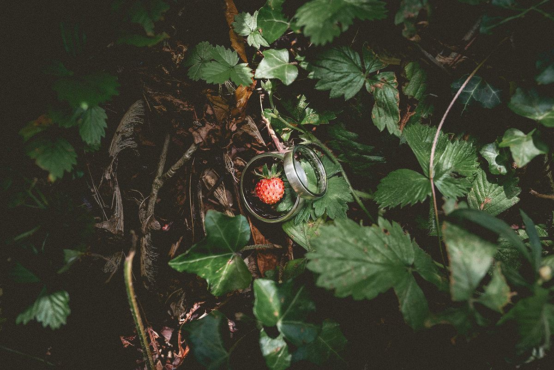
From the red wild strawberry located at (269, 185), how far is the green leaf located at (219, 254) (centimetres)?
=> 2.7 centimetres
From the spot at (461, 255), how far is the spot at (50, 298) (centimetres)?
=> 9.6 centimetres
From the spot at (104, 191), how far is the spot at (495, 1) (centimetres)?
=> 11.8 centimetres
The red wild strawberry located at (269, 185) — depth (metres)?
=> 0.098 metres
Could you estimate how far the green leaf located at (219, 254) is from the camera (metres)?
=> 0.084 metres
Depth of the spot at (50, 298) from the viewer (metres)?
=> 0.076 metres
